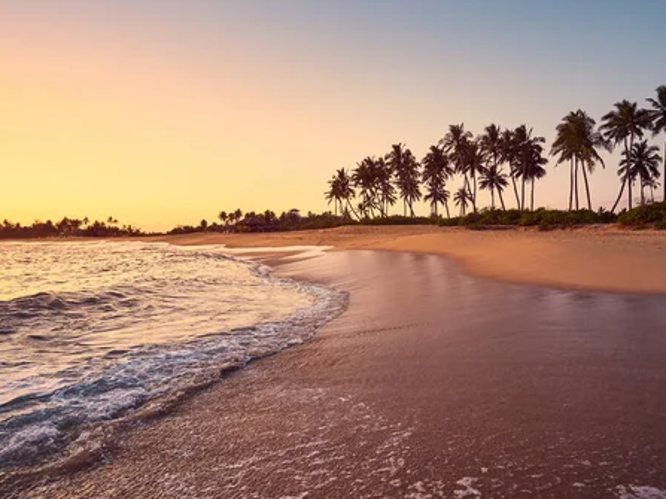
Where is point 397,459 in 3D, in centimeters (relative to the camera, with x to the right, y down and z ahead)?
(43, 138, 298)

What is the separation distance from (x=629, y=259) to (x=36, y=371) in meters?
13.4

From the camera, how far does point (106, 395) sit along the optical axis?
4646 mm

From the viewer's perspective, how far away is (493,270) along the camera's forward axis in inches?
542

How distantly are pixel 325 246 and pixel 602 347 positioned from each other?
3193cm

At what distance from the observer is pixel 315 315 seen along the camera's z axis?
29.0ft

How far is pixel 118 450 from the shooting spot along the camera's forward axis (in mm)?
3390

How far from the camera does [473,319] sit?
7.26 metres

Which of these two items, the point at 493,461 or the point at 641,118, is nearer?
the point at 493,461

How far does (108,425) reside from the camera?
12.7 feet

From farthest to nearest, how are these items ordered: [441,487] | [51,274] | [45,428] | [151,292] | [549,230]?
[549,230], [51,274], [151,292], [45,428], [441,487]

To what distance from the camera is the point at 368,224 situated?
58.8 m

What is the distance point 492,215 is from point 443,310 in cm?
3740

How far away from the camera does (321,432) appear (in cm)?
347

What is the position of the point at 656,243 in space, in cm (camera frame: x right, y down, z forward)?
(1096, -20, 1497)

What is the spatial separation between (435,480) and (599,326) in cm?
473

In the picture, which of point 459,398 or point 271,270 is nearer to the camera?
point 459,398

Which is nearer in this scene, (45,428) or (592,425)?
(592,425)

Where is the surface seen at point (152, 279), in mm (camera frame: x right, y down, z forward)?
(-6097, 1015, 15671)

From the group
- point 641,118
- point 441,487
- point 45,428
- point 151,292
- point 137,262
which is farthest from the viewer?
point 641,118

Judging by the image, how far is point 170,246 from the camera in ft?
173

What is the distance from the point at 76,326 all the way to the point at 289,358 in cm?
473

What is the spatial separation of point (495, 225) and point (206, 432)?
40.5m
